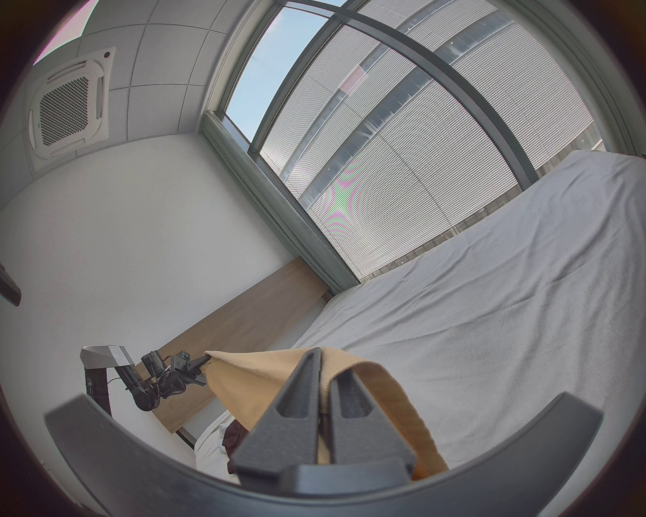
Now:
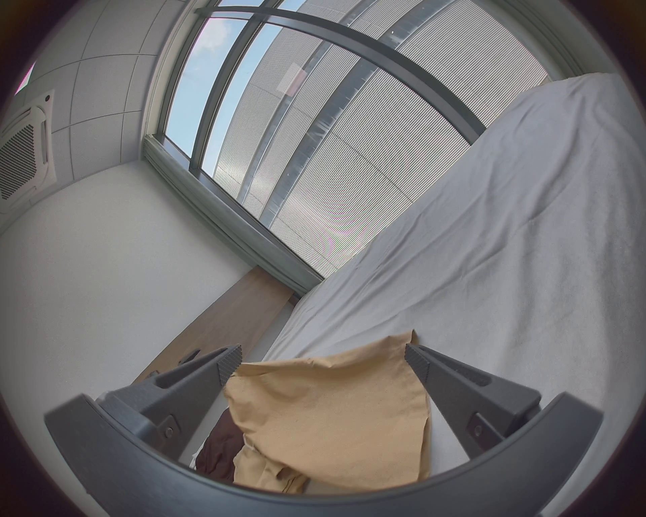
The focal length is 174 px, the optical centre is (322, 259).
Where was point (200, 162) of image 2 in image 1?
[259, 148]
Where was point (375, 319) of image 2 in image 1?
[427, 329]
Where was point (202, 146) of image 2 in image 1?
[265, 133]
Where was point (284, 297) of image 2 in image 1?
[319, 291]
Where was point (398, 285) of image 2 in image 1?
[448, 306]
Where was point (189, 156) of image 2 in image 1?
[249, 140]
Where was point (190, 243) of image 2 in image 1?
[239, 223]
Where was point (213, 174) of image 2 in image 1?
[271, 162]
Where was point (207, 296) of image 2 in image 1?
[249, 277]
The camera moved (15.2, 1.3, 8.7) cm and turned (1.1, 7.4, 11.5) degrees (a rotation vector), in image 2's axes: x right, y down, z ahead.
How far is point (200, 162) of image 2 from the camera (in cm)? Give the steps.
Same point in image 1: (259, 148)
Lens distortion: too large to triangulate
Estimated depth: about 135.5 cm
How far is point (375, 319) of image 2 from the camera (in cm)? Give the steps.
Same point in image 1: (427, 329)
Lens distortion: too large to triangulate
Estimated depth: about 37.0 cm
